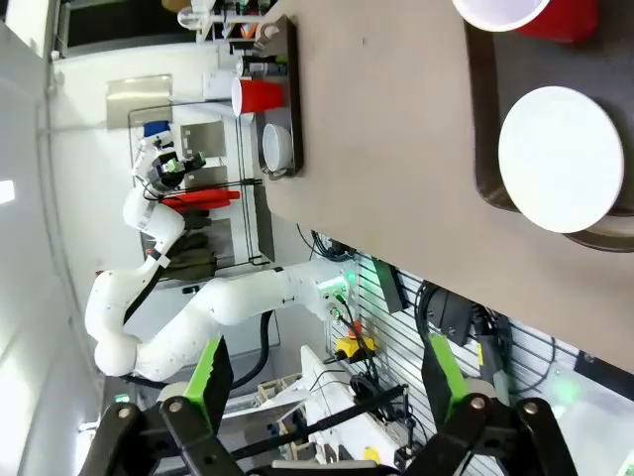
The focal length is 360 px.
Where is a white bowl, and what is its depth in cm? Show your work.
Pixel: (275, 139)
Opposite edges: (277, 126), (277, 170)
Apparent size = 170 - 126 = 44 px
Real size ~ 10.4 cm
Depth = focal length * real size / apparent size = 360 * 10.4 / 44 = 85.1 cm
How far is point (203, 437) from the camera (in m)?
0.08
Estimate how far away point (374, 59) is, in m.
0.49
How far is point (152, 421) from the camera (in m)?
0.09
